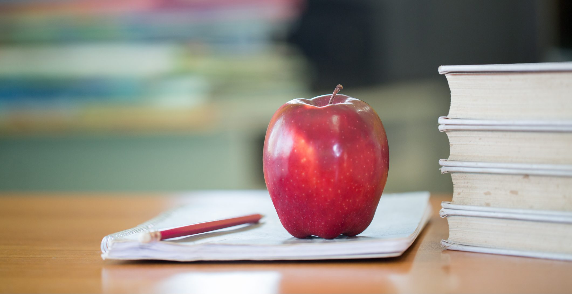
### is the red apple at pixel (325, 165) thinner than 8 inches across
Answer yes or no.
yes

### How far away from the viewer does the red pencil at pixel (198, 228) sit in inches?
about 19.9 inches

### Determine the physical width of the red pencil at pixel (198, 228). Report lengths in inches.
about 0.2 inches

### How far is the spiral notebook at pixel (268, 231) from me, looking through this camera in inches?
about 20.9 inches

